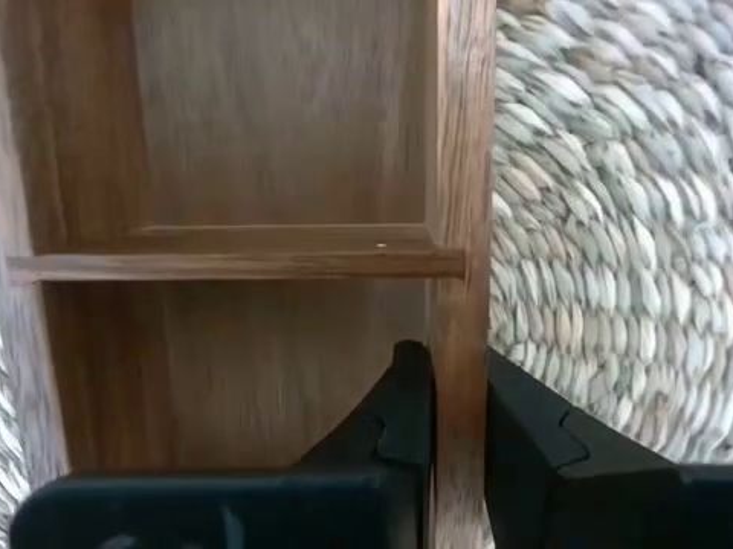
Work out whether point (20, 138) or point (272, 177) is the more distant one. Answer: Point (272, 177)
Work out whether point (138, 397) or point (104, 276) is the more distant one. Answer: Point (138, 397)
Checking: how far is point (80, 69) from my camera right now? Answer: Roughly 105 mm
Find out if point (119, 354) is farther than 200 mm from the camera Answer: No
So is point (532, 205) further from the camera than 70 mm, would you say? Answer: Yes
